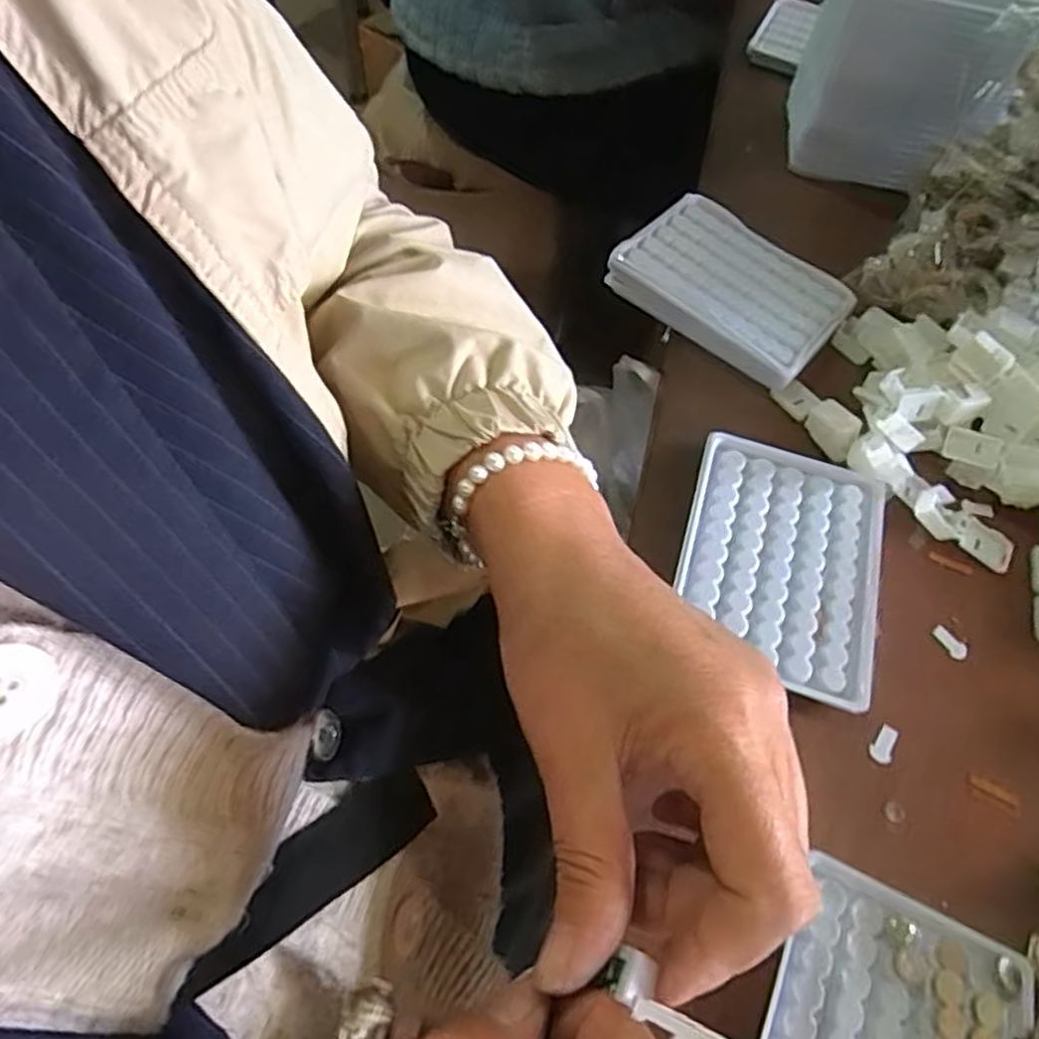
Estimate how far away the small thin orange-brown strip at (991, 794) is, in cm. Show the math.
Edges: (966, 782), (1021, 805)
True span ≈ 2.6 cm
Span in pixels = √((1021 − 966)² + (805 − 782)²) = 60 px
Focal length ≈ 740 px
Depth = focal length × true span ÷ span in pixels = 740 × 2.6 ÷ 60 = 32.1 cm
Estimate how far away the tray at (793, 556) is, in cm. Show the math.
Edges: (845, 468), (793, 693)
True span ≈ 11.5 cm
Span in pixels = √((845 − 793)² + (693 − 468)²) = 231 px
Depth = focal length × true span ÷ span in pixels = 740 × 11.5 ÷ 231 = 36.8 cm
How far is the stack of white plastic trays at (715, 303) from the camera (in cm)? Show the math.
Edges: (634, 233), (820, 350)
True span ≈ 13.6 cm
Span in pixels = √((820 − 634)² + (350 − 233)²) = 220 px
Depth = focal length × true span ÷ span in pixels = 740 × 13.6 ÷ 220 = 45.7 cm
